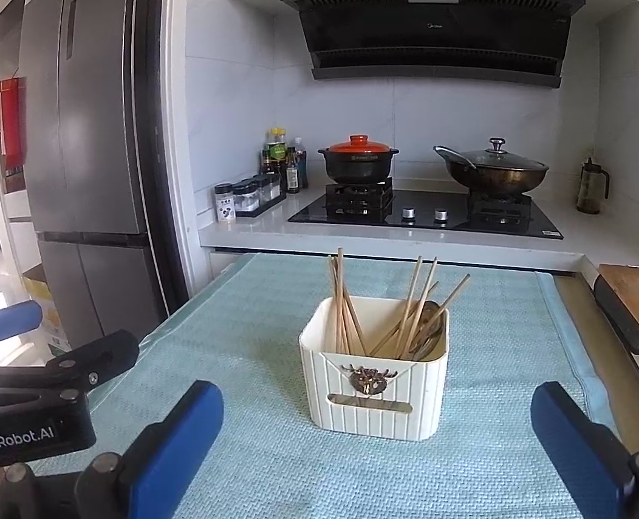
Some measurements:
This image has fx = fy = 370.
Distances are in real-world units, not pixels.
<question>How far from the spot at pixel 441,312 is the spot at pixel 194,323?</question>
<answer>0.466 m</answer>
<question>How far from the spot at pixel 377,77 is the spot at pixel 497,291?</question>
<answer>0.940 m</answer>
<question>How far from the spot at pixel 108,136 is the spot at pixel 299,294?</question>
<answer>0.796 m</answer>
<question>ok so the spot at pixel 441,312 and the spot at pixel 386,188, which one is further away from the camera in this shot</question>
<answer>The spot at pixel 386,188</answer>
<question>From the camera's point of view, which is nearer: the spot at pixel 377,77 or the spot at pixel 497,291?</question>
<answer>The spot at pixel 497,291</answer>
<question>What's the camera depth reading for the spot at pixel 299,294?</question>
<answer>0.771 m</answer>
